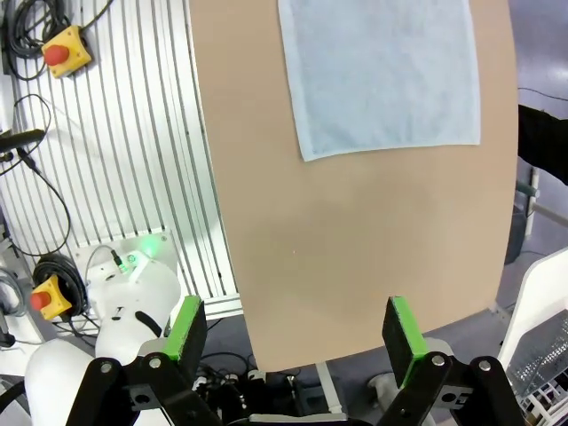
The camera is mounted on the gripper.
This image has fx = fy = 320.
1. Could you estimate how far the spot at pixel (398, 69) is from the camera (mm)?
about 450 millimeters
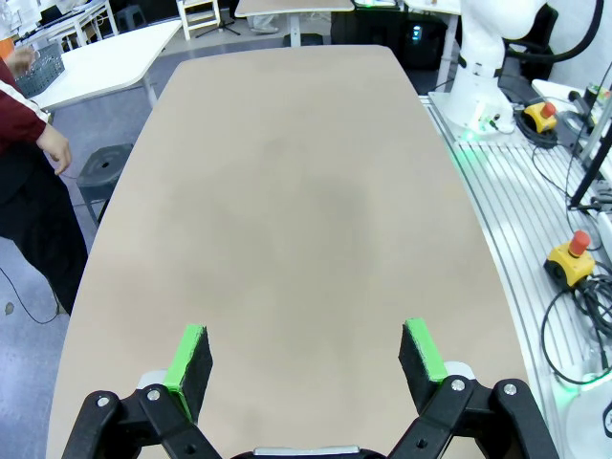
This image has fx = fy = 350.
2. Could you estimate how far the spot at pixel (549, 71) is from the camera (mm)?
about 2274 millimeters
